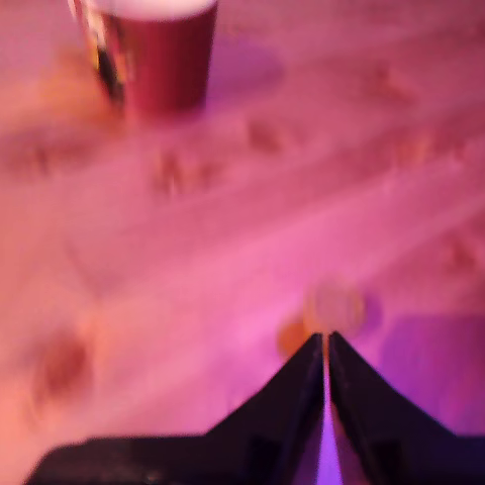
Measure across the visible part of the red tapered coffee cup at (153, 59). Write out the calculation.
Physical size ≈ 6.6 cm
Endpoints: (92, 59), (209, 59)
Apparent size = 209 − 92 = 117 px
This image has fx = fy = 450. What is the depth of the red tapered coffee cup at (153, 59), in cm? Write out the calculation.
Depth = focal length × physical size ÷ apparent size = 450 × 6.6 ÷ 117 = 25.4 cm
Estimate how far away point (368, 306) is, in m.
0.25
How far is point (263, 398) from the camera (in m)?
0.09
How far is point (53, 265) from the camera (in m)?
0.22
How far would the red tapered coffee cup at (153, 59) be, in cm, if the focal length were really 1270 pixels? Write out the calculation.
Depth = focal length × physical size ÷ apparent size = 1270 × 6.6 ÷ 117 = 71.6 cm
